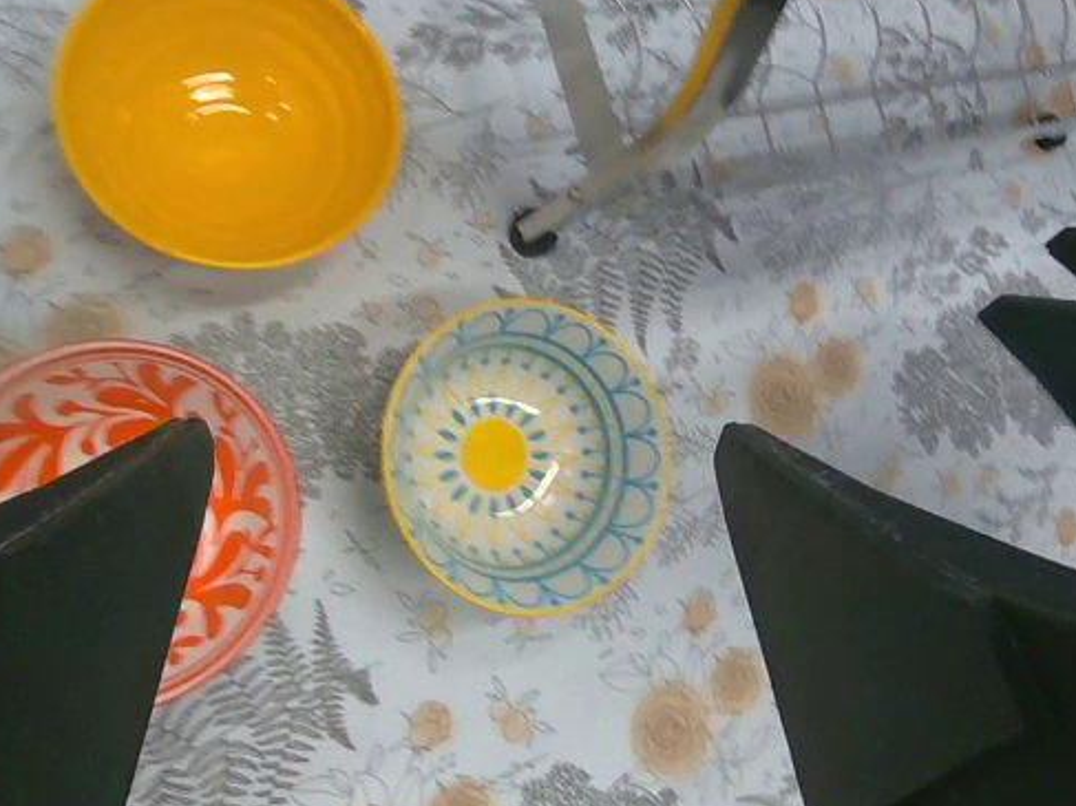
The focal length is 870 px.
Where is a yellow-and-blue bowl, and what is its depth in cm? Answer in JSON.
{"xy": [522, 455], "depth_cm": 38.2}
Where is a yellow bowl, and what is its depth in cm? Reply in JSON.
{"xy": [224, 104], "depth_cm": 35.6}
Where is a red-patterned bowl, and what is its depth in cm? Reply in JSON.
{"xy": [241, 506], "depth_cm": 30.8}
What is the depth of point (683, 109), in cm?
27.8
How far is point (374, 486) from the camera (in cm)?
36.7
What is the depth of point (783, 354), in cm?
45.2
